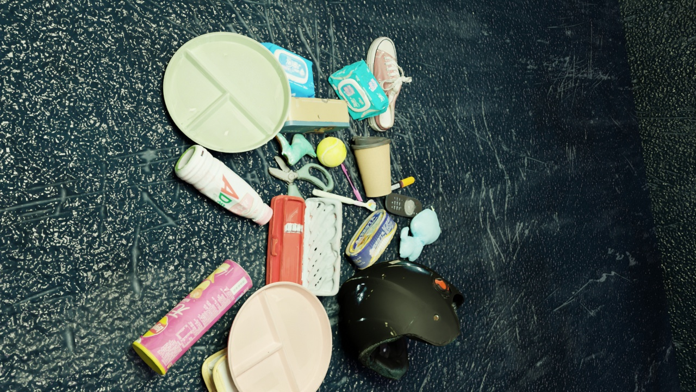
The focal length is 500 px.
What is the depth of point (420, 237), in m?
1.242
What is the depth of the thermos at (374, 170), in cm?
116.5
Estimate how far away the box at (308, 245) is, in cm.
101.4
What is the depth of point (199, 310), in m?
0.823
